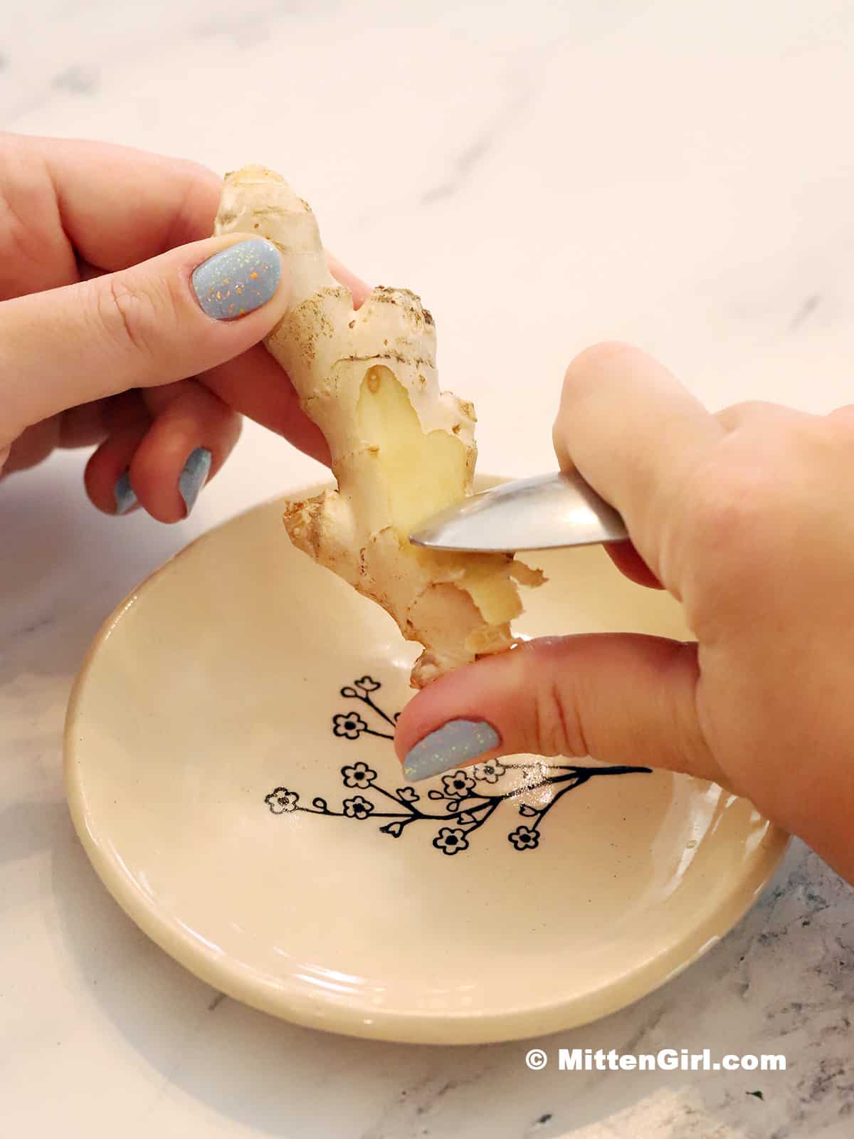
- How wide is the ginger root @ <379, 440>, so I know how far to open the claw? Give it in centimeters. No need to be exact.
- About 4 centimeters across.
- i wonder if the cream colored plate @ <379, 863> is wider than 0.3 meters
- Nope
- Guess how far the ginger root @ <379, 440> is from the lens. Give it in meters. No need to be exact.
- That's 0.36 meters.
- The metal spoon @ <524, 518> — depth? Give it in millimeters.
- The metal spoon @ <524, 518> sits about 328 millimeters away.
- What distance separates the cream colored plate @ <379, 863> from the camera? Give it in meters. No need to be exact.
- Maybe 0.35 meters.
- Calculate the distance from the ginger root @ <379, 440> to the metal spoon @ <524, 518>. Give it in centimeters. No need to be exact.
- They're about 5 centimeters apart.
